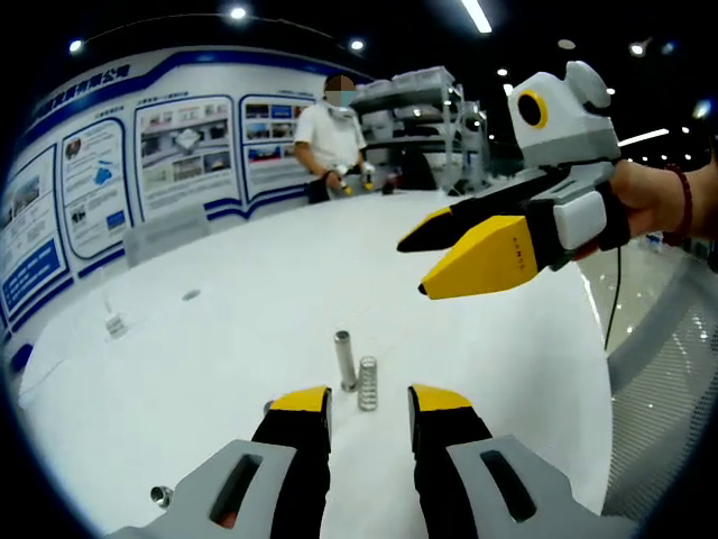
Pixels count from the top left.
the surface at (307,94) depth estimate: 2.08 m
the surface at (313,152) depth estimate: 1.28 m
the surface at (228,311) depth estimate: 0.31 m
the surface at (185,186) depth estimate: 1.48 m
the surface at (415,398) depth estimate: 0.09 m
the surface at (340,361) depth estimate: 0.17 m
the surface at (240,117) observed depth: 1.63 m
